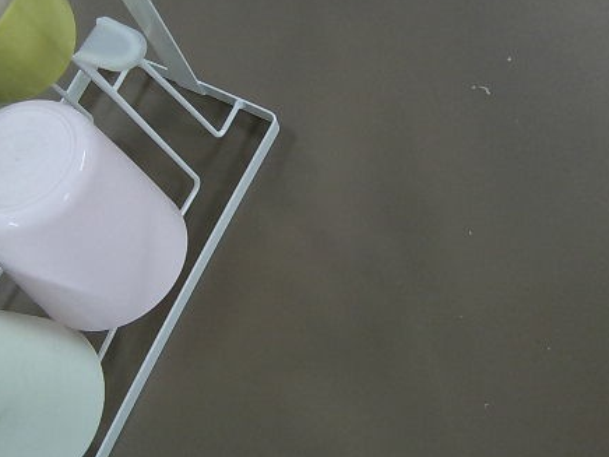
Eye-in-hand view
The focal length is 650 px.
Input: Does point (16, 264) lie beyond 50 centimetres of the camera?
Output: No
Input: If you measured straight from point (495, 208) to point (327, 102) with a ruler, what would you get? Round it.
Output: 12 centimetres
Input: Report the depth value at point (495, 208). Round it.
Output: 37 centimetres
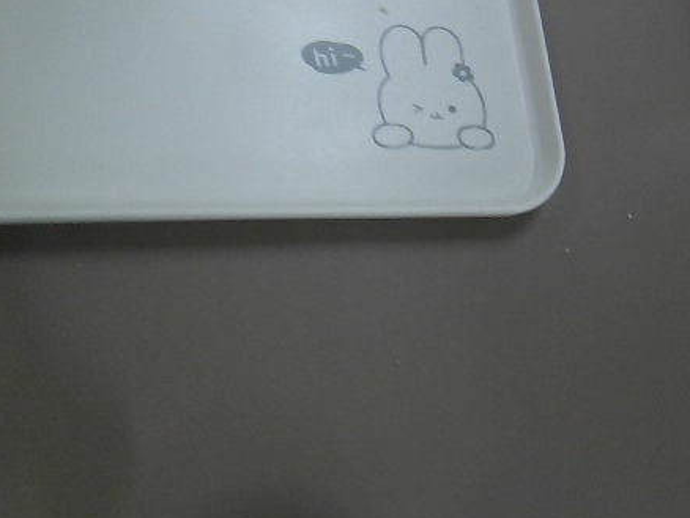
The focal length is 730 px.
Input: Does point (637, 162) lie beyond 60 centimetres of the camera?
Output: No
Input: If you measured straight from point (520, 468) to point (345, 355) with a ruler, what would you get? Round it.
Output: 9 centimetres
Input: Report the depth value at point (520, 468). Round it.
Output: 30 centimetres
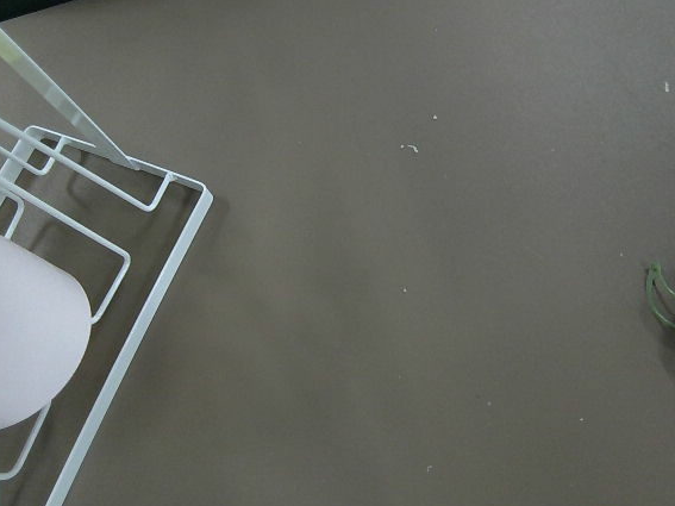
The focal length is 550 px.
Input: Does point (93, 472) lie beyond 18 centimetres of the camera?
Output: Yes
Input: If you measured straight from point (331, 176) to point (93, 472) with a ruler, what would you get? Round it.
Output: 21 centimetres
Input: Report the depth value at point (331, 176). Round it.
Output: 35 centimetres
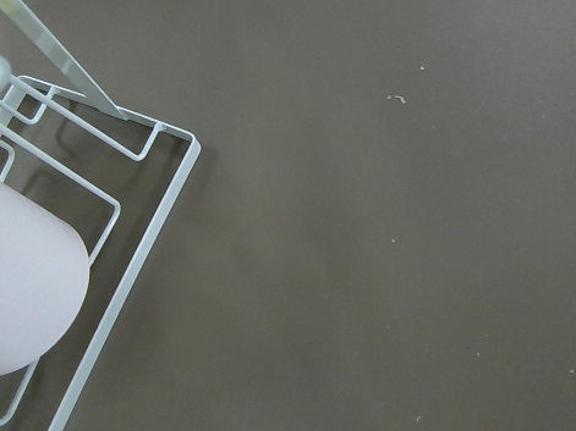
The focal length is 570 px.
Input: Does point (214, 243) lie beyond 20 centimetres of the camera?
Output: Yes
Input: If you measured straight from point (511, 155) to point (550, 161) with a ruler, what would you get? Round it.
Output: 2 centimetres
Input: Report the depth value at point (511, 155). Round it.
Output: 33 centimetres
